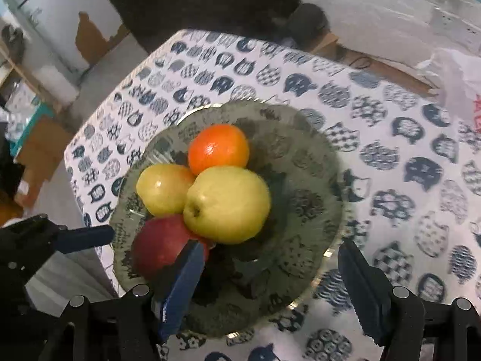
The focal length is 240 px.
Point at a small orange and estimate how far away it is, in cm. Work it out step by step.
Location: (221, 143)
Edge pixels: (188, 153), (247, 142)
Size in the image = √((247 − 188)² + (153 − 142)²) = 60 px
Actual size ≈ 6.3 cm
Depth = focal length × actual size ÷ size in the image = 240 × 6.3 ÷ 60 = 25.2 cm
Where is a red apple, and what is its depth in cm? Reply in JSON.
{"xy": [162, 238], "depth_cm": 18.0}
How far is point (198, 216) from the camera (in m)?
0.19
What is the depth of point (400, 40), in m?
0.59
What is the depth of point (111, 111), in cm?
38.9
